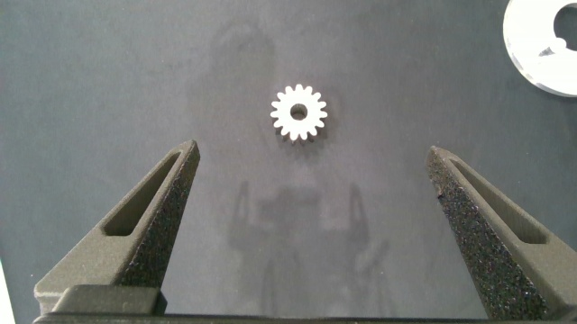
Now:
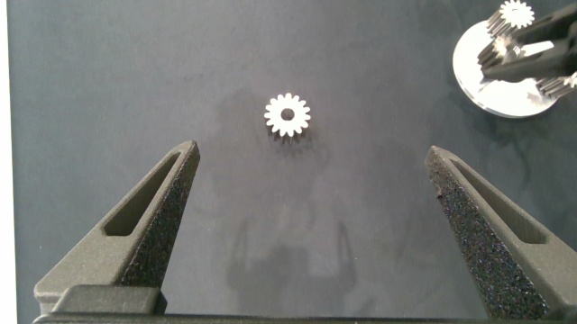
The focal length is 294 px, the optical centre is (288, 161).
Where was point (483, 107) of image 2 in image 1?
[535, 83]
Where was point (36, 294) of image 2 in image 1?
on the gripper
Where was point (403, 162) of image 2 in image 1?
hidden
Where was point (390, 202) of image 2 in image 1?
[421, 207]
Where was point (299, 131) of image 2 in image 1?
[314, 133]
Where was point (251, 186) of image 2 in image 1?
[260, 196]
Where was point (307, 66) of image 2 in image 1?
[320, 40]
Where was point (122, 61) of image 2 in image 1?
[90, 47]
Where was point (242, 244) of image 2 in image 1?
[253, 262]
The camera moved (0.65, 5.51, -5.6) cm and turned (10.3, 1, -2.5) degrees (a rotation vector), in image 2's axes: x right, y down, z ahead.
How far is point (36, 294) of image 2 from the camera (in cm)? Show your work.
Same point in image 1: it moves with the camera, so can't triangulate
Depth by eye ≈ 6.2 cm
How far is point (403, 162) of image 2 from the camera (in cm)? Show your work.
Same point in image 1: hidden, so can't triangulate
Depth by eye ≈ 34.3 cm
